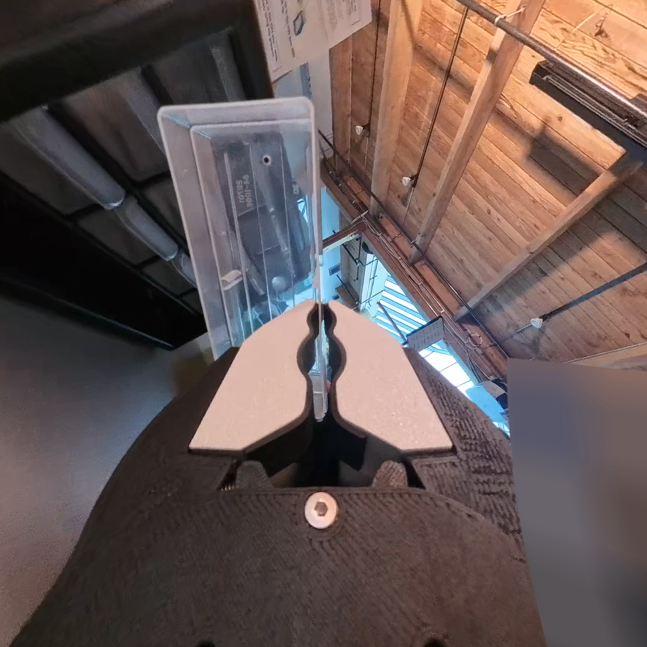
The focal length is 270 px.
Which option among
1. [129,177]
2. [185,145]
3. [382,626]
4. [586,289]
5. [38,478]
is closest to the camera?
[382,626]

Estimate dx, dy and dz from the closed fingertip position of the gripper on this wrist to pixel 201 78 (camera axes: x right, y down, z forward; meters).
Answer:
(-0.065, -0.121, 0.001)

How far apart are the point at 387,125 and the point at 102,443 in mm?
4470

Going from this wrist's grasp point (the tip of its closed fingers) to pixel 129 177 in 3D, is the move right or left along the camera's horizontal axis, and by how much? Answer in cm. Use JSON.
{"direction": "left", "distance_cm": 12.0}

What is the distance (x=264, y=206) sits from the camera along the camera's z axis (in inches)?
5.13

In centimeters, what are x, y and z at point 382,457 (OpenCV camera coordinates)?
(1.4, 3.2, 6.5)

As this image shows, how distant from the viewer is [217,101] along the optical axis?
15.5cm

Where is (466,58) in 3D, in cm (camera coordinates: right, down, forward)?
(132.7, -245.8, 251.7)

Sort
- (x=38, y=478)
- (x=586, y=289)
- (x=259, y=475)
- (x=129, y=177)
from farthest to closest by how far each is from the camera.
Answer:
(x=586, y=289)
(x=129, y=177)
(x=38, y=478)
(x=259, y=475)

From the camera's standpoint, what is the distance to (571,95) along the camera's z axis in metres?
1.641

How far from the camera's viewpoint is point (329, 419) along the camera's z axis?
18.9 centimetres

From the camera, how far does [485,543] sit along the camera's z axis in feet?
0.148

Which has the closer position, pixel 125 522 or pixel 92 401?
pixel 125 522

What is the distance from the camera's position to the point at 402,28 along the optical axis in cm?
271.5

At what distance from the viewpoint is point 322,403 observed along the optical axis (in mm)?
168

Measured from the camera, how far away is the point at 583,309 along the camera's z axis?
2698 millimetres

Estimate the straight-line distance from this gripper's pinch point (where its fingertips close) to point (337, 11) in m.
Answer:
0.661

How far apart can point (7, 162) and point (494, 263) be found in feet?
13.394

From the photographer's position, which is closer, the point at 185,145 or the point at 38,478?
the point at 185,145

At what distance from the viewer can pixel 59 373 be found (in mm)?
189

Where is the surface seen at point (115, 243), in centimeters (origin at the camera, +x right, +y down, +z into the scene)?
(-15.3, -5.9, 20.0)

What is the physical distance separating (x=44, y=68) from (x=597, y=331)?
12.466ft

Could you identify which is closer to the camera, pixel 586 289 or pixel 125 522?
pixel 125 522

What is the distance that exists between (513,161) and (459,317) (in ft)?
7.811

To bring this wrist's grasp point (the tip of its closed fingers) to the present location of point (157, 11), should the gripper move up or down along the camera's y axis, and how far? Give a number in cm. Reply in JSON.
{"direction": "up", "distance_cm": 12.1}

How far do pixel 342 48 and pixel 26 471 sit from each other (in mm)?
5311

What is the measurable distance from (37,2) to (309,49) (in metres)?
0.553
